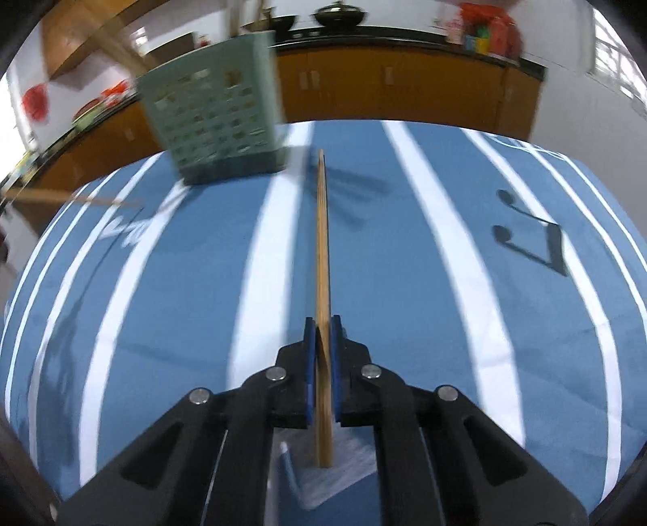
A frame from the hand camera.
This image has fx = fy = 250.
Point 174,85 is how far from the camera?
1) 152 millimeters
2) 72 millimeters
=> 1) 152 millimeters
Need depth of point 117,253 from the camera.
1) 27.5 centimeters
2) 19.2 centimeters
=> 2) 19.2 centimeters
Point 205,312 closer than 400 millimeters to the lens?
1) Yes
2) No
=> 1) Yes
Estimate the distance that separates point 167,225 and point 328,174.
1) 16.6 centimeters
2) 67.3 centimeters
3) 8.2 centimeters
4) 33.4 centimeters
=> 1) 16.6 centimeters
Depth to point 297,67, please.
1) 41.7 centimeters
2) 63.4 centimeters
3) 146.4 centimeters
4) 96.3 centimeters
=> 4) 96.3 centimeters
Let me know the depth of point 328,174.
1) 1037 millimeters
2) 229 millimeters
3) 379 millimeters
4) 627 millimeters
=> 2) 229 millimeters
